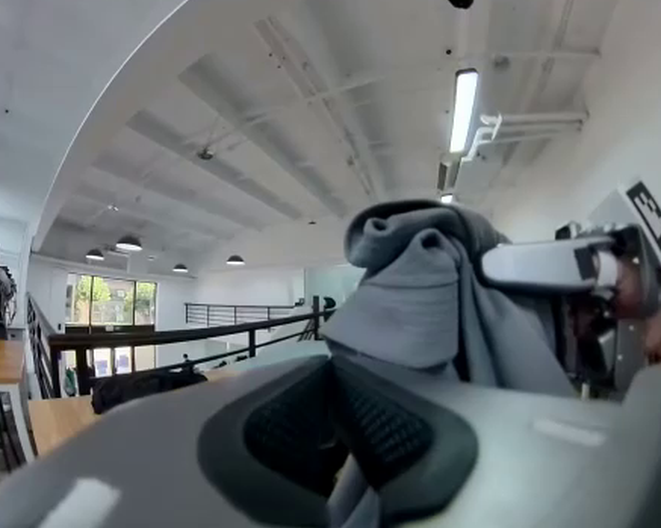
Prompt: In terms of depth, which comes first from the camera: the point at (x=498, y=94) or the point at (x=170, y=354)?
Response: point at (x=498, y=94)

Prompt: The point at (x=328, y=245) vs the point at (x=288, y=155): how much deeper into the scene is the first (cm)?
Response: 246

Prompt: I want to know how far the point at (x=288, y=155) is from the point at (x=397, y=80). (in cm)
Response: 219

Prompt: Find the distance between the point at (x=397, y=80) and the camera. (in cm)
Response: 201

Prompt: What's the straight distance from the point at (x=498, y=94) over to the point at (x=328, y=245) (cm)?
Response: 487

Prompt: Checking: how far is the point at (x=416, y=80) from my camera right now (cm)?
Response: 197

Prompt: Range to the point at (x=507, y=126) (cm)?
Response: 180

